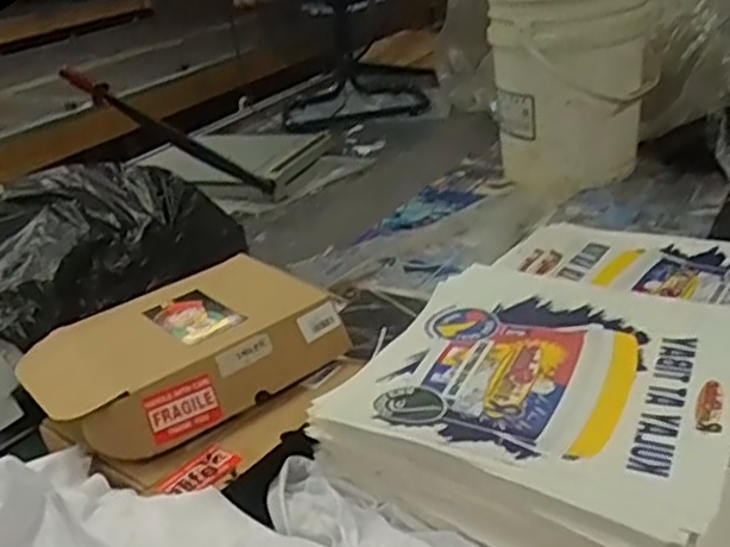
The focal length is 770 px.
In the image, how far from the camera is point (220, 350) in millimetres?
821

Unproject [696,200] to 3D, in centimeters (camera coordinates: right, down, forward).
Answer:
(61.4, -13.6, 142.0)

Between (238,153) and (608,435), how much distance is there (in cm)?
134.2

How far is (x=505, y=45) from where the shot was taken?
4.747 ft

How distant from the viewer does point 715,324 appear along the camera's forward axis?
0.81 m

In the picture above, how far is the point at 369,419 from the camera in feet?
2.45

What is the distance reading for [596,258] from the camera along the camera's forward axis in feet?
3.93

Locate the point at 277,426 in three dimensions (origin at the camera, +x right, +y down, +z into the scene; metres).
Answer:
(-0.093, 0.162, 0.811)

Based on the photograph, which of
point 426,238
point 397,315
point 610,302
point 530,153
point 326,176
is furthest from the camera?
point 326,176

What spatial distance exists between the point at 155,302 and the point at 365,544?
43.0 centimetres

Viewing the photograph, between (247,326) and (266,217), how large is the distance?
73.9cm

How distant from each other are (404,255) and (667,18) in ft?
2.41

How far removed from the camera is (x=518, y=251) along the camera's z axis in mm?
1254

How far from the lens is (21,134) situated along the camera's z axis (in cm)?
214.4

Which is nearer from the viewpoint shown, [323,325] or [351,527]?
[351,527]

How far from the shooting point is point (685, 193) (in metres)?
1.56

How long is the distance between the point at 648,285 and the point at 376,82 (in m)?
1.39

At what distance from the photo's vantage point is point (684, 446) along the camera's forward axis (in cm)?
67.9

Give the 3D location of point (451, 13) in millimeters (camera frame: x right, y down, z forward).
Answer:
(269, -811, 2388)

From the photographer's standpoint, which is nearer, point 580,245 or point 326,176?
point 580,245

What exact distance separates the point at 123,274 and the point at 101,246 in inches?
2.23

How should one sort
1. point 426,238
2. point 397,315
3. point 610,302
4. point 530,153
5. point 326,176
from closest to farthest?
point 610,302
point 397,315
point 426,238
point 530,153
point 326,176

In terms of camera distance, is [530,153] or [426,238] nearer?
[426,238]
